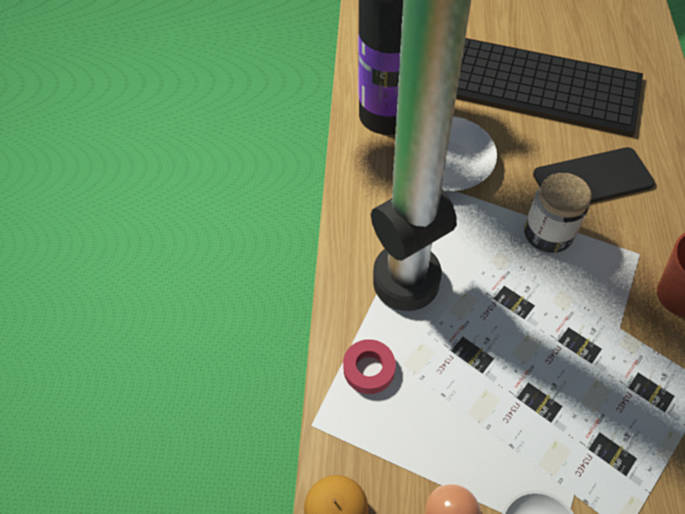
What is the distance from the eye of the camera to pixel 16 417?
1749 millimetres

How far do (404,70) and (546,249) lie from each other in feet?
1.363

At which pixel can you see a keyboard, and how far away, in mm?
(550,86), 1016 mm

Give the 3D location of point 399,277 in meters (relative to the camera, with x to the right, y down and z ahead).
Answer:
(0.069, 0.024, 0.802)

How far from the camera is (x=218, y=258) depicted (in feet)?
6.556

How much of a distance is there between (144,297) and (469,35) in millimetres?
1244

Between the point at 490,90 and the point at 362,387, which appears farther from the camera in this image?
the point at 490,90

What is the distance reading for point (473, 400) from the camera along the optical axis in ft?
2.530

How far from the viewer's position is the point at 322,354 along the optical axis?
808 mm

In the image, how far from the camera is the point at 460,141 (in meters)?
0.974

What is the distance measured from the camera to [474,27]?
1.117m

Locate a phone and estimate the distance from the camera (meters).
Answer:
(604, 173), 0.936 meters

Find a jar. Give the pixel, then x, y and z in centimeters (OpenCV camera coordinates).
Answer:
[557,212], at (26.2, -5.4, 80.3)

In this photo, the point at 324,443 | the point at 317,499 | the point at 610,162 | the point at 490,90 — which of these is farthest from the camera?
the point at 490,90

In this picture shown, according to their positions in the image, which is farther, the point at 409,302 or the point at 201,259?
the point at 201,259

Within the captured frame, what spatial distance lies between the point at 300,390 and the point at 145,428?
1.359 ft

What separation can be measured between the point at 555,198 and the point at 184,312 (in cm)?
133.0

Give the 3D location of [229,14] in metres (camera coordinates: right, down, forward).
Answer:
(-0.442, -0.950, 2.596)

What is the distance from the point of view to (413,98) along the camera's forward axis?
0.554 metres

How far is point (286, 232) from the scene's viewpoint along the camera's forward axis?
2.042m
